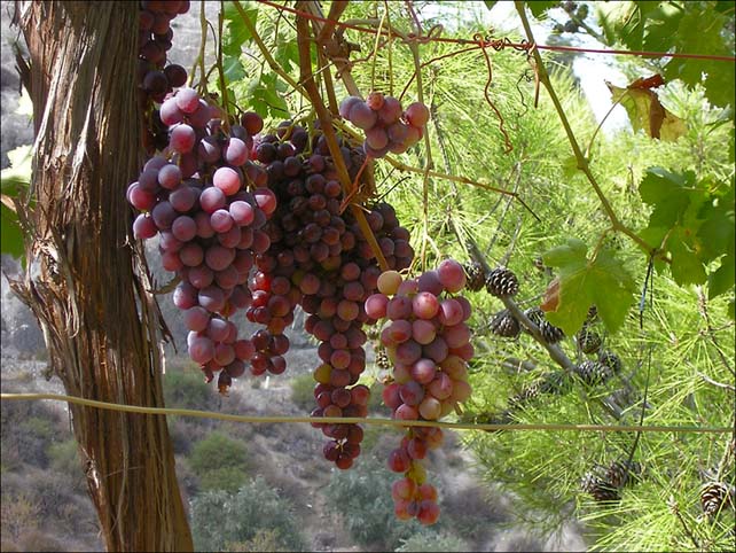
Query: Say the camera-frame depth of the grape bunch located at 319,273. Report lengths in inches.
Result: Approx. 45.9 inches
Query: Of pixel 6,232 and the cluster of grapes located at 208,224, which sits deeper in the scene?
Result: Pixel 6,232
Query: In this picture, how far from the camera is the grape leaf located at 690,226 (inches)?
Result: Approx. 44.8 inches
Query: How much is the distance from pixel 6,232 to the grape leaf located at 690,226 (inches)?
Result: Approx. 24.4 inches
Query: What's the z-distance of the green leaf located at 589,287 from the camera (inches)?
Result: Approx. 46.8 inches
